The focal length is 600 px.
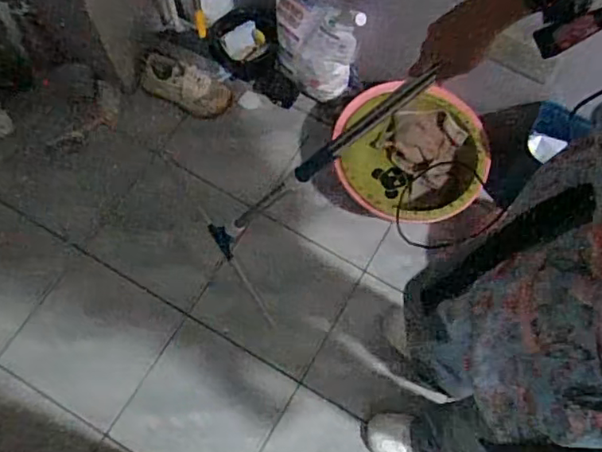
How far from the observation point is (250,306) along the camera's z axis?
53.86 inches

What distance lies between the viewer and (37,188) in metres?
1.412

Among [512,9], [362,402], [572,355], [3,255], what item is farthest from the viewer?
[3,255]

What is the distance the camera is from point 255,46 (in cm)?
153.6

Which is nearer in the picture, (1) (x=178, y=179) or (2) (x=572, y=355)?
(2) (x=572, y=355)

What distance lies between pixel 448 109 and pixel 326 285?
493 millimetres

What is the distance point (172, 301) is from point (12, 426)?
407 mm

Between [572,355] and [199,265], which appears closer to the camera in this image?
[572,355]

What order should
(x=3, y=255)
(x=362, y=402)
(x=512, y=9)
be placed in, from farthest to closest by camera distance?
(x=3, y=255)
(x=362, y=402)
(x=512, y=9)

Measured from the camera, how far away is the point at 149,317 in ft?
4.458

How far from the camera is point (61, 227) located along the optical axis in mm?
1416

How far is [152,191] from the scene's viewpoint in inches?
56.35

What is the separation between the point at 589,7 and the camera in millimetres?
526

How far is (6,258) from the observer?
1.409 m

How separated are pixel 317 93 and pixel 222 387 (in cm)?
74.1

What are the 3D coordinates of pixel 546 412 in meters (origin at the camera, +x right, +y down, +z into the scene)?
(0.188, 0.143, 0.452)

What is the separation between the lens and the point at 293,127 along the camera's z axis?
1519mm

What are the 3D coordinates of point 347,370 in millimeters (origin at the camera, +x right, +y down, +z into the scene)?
(103, 316, 1308)

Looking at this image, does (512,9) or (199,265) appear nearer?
(512,9)

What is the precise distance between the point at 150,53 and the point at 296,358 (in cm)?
80.7

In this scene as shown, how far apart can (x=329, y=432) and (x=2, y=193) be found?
948 millimetres

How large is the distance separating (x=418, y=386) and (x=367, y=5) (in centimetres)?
82.4

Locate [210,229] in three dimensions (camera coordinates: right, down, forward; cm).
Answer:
(-21.1, 0.8, 140.3)
